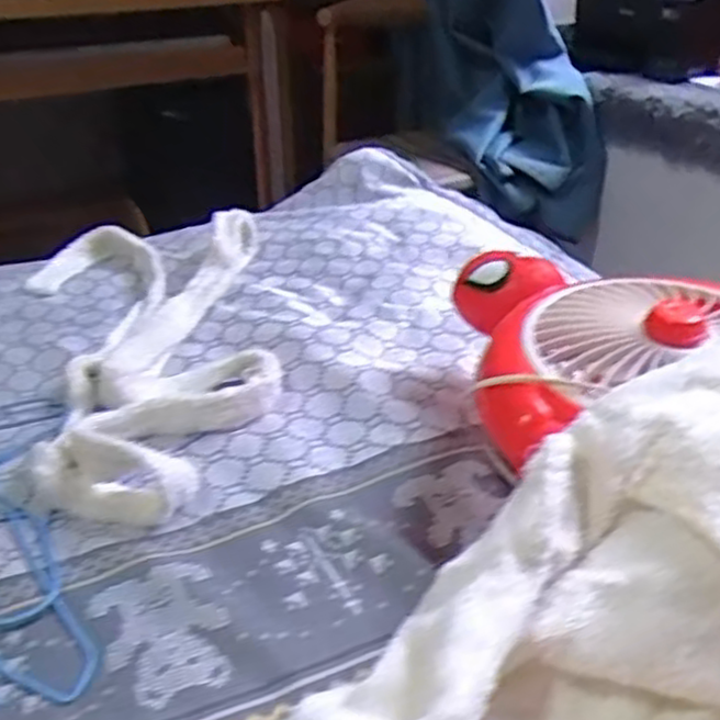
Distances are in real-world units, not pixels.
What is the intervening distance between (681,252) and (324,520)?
1.33 metres

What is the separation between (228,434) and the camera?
61.8 centimetres

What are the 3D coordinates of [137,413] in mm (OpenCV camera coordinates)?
(-166, 40, 601)

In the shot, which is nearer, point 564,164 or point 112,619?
point 112,619

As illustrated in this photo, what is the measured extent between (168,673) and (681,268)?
1.45 meters

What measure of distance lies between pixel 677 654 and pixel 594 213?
1.32 metres

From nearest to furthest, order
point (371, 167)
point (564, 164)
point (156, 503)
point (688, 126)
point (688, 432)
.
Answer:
point (688, 432) < point (156, 503) < point (371, 167) < point (688, 126) < point (564, 164)

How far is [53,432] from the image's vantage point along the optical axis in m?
0.62

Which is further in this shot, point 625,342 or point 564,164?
point 564,164

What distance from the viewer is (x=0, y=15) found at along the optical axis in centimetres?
123.1

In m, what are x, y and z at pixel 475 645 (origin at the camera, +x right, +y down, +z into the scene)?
(0.051, 0.127, 0.356)

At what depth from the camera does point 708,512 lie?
0.38m

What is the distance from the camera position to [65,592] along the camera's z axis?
0.49 m

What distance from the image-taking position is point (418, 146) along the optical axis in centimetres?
161.8

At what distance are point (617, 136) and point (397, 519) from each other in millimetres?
1147

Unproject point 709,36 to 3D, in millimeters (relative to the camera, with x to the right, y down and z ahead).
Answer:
(656, -607, 1505)

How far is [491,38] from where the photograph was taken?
156.2cm

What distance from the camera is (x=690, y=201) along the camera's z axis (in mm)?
1598

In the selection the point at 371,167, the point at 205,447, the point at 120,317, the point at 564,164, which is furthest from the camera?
the point at 564,164

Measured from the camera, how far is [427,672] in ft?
1.16

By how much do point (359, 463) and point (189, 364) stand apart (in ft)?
0.72

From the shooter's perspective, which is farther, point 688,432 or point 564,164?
point 564,164

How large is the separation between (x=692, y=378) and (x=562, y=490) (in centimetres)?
10.5
